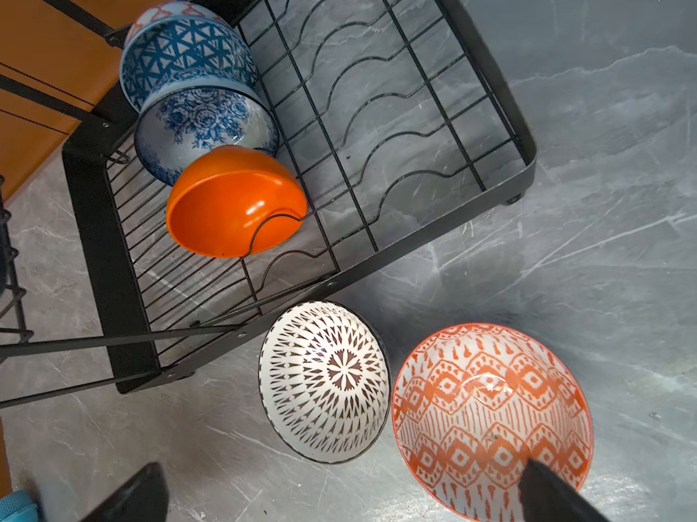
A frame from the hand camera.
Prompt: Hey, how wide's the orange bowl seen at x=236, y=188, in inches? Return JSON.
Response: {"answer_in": 4}

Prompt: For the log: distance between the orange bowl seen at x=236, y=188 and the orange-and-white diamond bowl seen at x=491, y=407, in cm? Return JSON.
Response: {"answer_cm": 26}

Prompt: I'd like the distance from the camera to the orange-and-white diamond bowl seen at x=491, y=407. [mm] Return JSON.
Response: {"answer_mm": 266}

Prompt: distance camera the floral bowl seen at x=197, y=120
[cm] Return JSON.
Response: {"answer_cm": 34}

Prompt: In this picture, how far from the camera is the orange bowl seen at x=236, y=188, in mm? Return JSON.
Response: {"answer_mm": 304}

